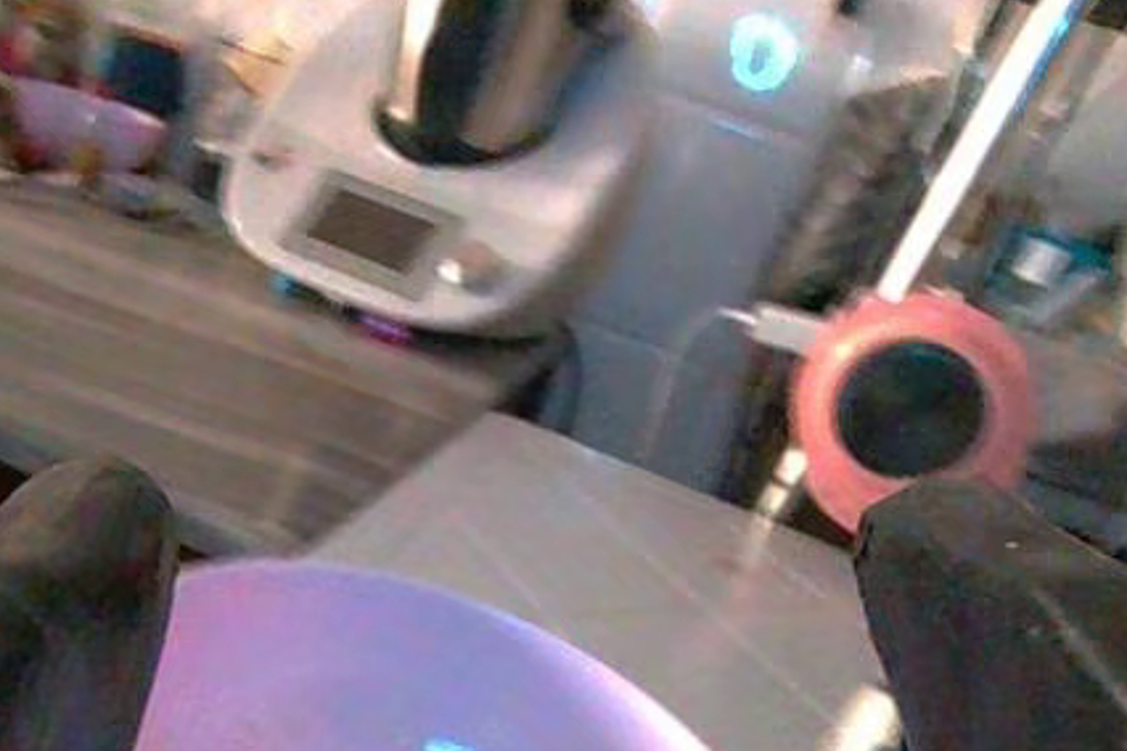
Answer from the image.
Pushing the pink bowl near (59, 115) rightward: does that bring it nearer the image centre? yes
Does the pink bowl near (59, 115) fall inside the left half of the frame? yes
